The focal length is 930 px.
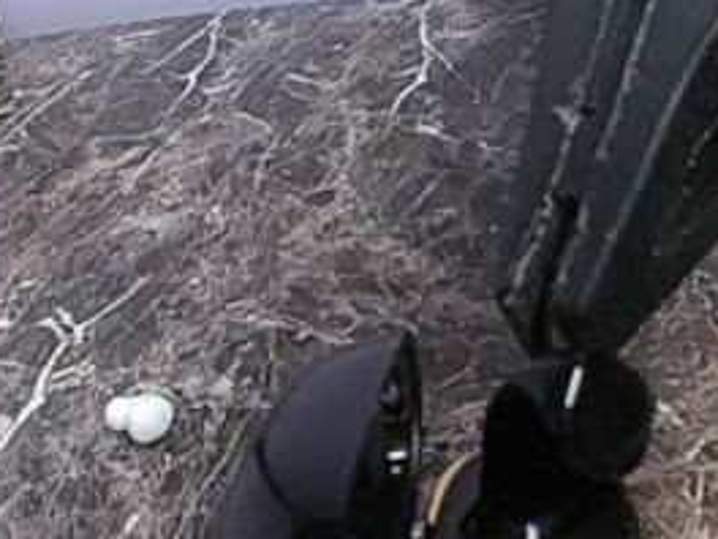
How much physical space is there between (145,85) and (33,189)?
132 mm

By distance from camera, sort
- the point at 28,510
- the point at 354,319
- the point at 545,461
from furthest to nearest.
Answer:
the point at 354,319
the point at 28,510
the point at 545,461

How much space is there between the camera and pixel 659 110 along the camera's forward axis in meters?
0.100

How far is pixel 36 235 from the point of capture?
48.8 cm

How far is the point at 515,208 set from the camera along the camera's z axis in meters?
0.108

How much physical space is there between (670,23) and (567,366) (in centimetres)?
4.1

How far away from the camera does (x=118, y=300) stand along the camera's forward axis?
42.2 centimetres

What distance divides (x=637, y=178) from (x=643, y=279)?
0.049 feet

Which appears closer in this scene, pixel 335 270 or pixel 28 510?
pixel 28 510

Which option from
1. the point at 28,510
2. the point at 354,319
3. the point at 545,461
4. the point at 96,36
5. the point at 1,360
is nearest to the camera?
the point at 545,461

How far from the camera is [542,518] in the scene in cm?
9.3

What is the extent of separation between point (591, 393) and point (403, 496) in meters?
0.023

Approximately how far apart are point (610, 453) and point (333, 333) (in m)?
0.280

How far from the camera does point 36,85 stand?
2.249ft

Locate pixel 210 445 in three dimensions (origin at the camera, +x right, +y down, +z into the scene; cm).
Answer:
(-5.5, 6.4, 33.6)

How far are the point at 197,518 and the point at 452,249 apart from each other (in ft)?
0.541

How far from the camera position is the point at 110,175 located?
527mm

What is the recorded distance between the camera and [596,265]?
0.333 ft

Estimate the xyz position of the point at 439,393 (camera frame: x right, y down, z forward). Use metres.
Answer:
(0.028, 0.044, 0.333)

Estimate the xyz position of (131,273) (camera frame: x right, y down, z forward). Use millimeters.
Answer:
(-108, 3, 438)

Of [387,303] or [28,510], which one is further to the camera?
[387,303]

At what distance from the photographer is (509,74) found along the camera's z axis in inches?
21.05

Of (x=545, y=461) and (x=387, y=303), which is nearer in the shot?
(x=545, y=461)
